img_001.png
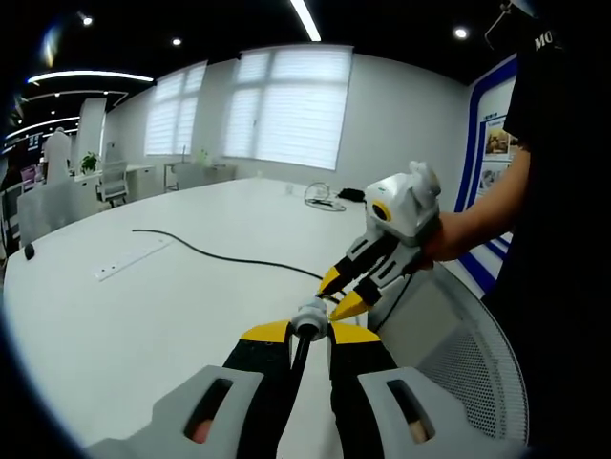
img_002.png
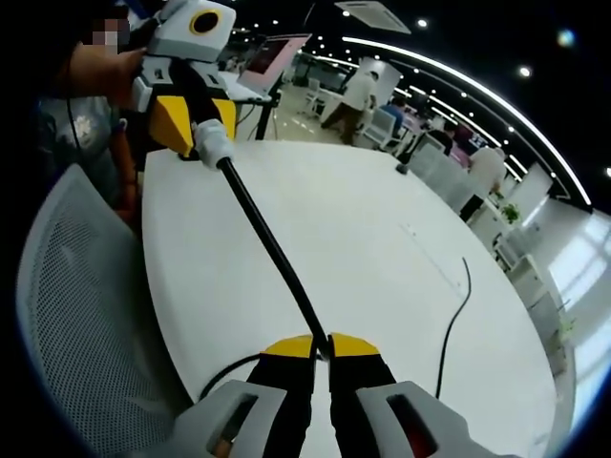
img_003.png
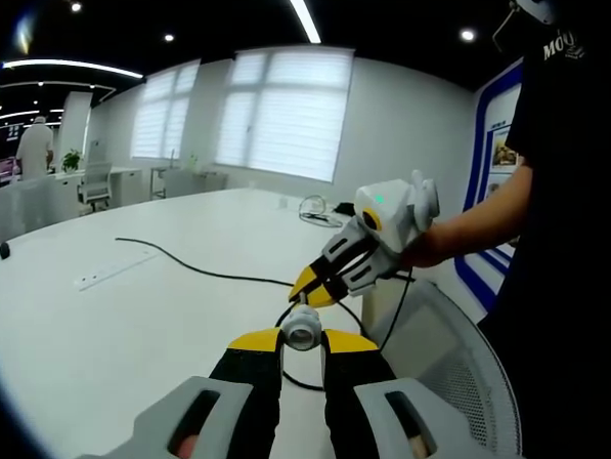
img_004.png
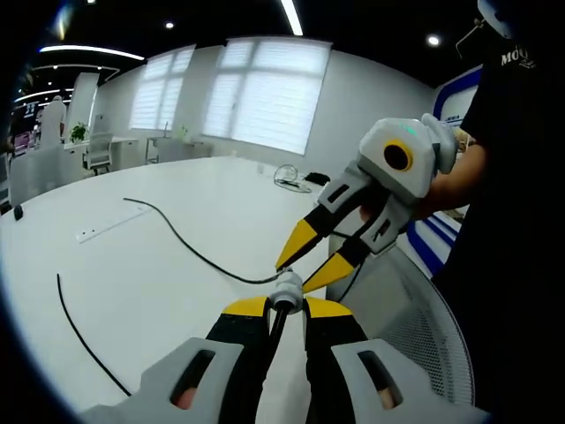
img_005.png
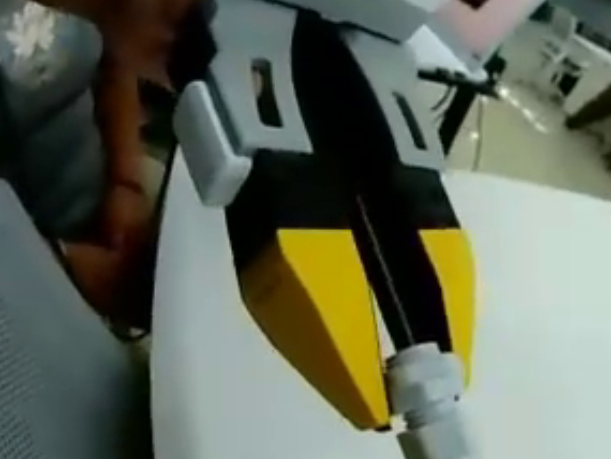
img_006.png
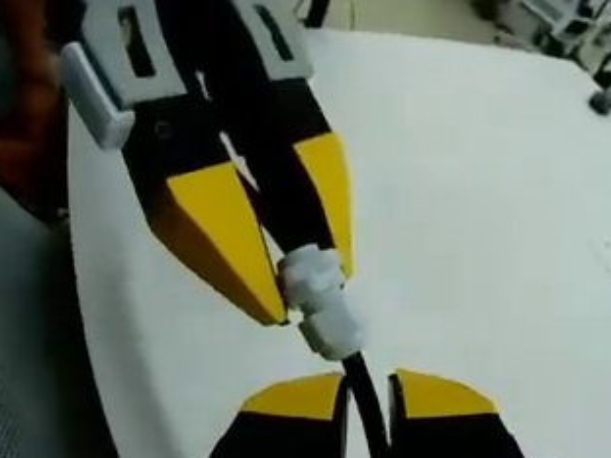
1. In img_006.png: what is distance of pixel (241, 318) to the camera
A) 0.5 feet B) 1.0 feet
B
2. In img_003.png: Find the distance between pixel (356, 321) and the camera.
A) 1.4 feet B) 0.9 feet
A
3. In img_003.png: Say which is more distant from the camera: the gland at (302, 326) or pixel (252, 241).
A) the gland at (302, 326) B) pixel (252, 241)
B
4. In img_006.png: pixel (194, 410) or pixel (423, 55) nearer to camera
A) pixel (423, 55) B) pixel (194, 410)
B
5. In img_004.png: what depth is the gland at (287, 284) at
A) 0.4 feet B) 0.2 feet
A
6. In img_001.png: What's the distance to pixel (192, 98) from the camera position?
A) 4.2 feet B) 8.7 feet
B
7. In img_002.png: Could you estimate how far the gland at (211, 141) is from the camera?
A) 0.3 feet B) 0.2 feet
A
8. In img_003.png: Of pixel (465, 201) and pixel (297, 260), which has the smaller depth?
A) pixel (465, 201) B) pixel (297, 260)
B
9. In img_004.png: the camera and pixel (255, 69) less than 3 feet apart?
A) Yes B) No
B
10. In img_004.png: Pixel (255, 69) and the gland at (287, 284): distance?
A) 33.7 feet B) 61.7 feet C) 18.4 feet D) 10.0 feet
D
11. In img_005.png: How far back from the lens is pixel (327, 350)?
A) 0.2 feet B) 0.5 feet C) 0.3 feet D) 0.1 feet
C
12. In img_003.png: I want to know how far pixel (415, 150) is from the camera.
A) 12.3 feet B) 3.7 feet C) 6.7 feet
C
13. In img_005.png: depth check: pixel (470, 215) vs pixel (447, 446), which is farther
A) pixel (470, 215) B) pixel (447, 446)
A
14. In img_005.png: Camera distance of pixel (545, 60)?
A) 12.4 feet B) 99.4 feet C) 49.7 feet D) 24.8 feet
A
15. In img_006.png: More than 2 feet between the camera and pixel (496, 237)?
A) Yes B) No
B
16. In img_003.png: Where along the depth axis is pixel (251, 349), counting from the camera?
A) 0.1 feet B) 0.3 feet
B
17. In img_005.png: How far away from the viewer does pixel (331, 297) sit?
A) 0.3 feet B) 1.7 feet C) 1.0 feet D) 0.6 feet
A
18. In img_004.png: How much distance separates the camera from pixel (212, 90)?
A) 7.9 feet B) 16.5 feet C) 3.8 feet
A
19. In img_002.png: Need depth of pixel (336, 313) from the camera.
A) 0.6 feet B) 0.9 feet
B
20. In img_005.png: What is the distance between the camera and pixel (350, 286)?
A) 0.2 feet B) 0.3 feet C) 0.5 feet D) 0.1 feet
B
